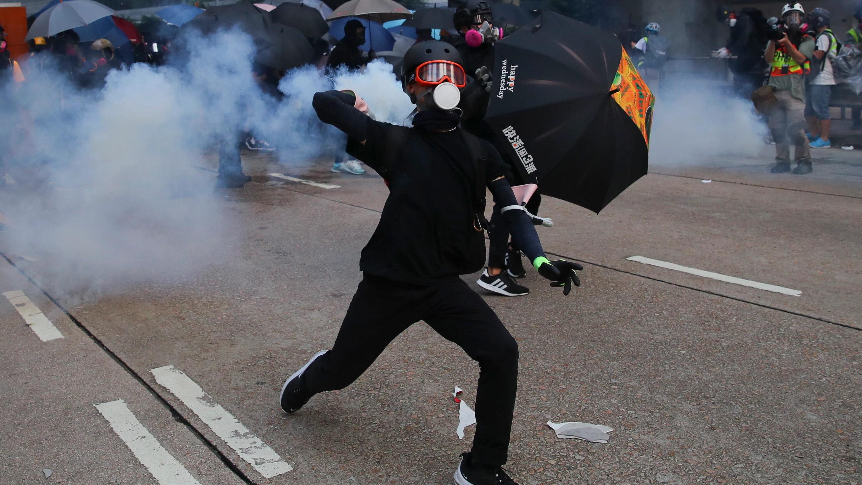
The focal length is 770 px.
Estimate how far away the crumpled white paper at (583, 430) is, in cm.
330.3
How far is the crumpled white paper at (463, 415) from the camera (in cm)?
343.8
